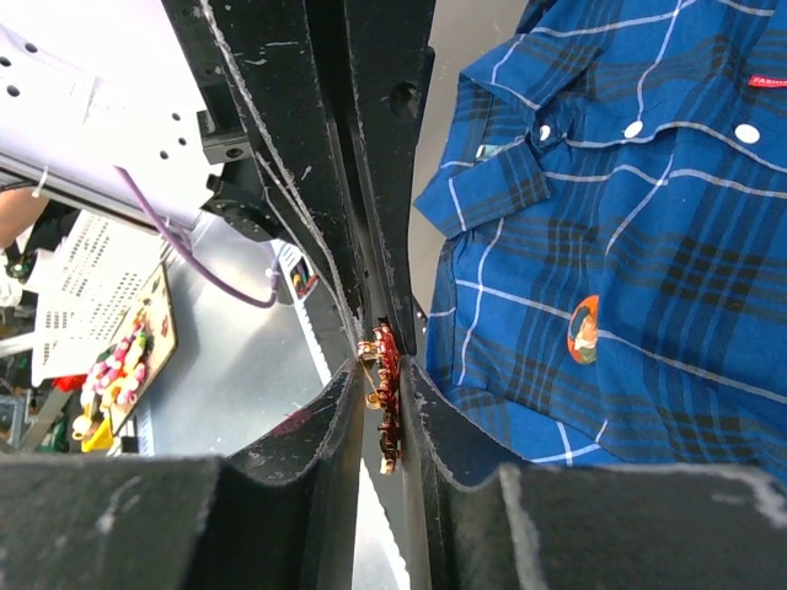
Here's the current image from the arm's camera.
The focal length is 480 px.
**Question:** Q: how far are the fingertips from the round orange badge? Answer in millimeters.
**Answer:** 200 mm

